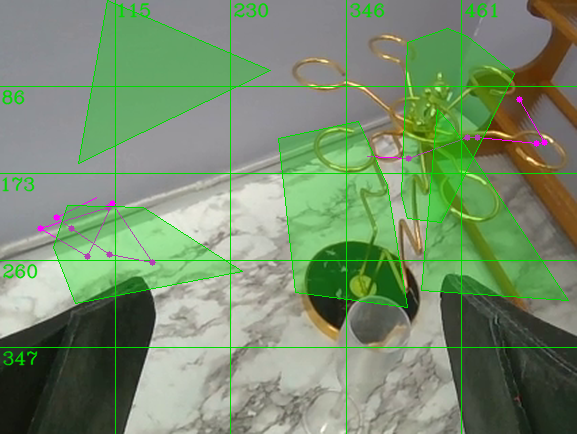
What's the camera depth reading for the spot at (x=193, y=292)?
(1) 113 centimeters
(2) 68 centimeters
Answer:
2
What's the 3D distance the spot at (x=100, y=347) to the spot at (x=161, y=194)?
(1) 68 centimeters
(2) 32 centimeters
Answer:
1
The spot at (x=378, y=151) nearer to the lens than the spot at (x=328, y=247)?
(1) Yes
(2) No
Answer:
2
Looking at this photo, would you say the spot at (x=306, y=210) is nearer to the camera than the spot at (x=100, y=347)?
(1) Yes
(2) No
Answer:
2
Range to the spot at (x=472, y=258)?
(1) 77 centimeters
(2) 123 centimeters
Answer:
1
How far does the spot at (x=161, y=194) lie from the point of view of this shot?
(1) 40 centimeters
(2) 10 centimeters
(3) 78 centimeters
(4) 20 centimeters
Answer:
3
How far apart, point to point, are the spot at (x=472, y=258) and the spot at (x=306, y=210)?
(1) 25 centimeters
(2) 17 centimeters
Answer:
1
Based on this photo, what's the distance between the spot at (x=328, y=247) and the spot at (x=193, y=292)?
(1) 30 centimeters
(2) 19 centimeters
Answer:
2
